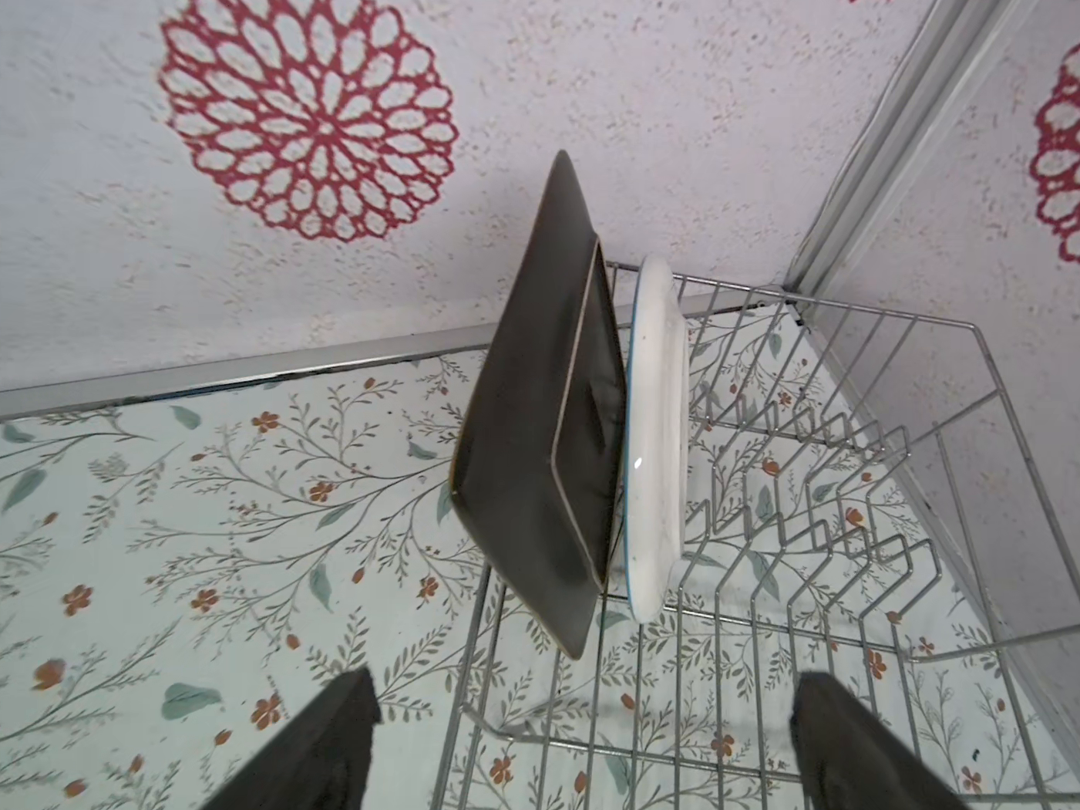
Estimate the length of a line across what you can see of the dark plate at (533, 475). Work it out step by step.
Physical span ≈ 20.2 cm
Edges: (520, 598), (570, 160)
Span in pixels = √((570 - 520)² + (598 - 160)²) = 441 px
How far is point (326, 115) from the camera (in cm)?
33.4
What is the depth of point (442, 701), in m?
0.320
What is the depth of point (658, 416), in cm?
23.4
